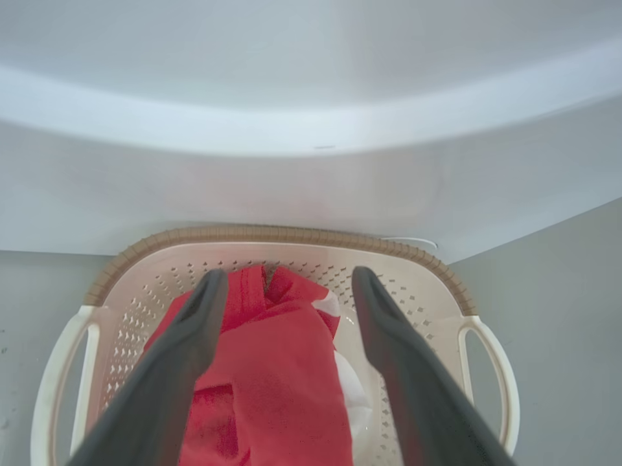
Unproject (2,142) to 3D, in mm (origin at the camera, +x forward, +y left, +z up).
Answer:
(159, 169, 50)

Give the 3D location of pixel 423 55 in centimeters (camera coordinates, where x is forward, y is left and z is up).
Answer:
(15.0, -5.2, 8.1)

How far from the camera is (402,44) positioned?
0.485 feet

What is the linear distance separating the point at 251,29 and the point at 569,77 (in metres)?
0.154

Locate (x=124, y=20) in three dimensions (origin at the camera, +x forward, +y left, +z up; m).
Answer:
(0.129, 0.078, 0.090)

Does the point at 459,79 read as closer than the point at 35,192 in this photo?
Yes

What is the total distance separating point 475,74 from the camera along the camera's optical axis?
0.155 metres

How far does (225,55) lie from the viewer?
0.489ft

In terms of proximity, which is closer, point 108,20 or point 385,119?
point 108,20

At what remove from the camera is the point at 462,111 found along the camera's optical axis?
0.176m

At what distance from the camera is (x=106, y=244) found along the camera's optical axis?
0.833 feet

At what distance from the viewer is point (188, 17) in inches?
5.22

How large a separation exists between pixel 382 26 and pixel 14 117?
0.181 m

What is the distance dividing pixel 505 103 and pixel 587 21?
47mm

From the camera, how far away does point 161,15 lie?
13.0 centimetres

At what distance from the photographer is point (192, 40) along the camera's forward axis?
0.141 meters

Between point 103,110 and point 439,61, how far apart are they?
0.537ft

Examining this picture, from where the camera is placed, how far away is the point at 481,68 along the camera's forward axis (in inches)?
6.01

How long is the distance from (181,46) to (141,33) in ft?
0.055

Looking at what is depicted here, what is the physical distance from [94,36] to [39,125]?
0.189 ft

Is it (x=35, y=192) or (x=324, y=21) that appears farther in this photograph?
(x=35, y=192)
